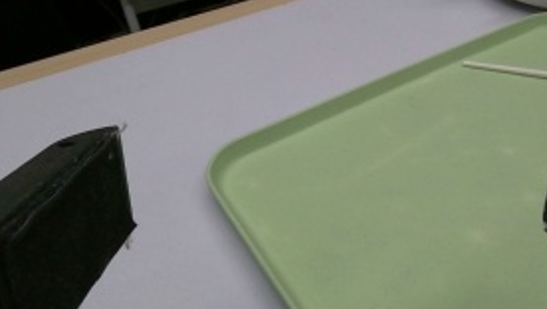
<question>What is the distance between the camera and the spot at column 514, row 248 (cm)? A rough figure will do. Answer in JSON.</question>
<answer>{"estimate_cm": 22}</answer>
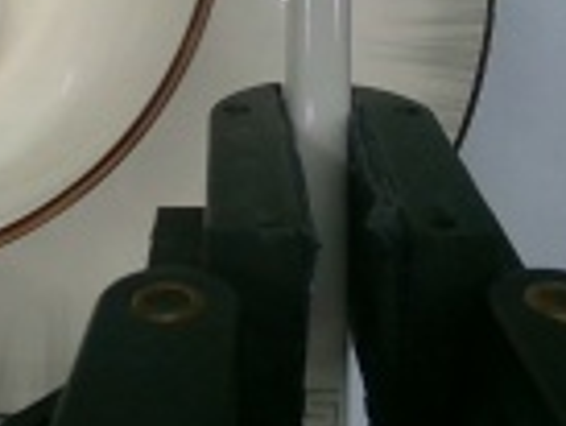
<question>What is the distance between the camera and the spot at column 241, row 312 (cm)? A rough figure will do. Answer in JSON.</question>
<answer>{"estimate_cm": 8}</answer>
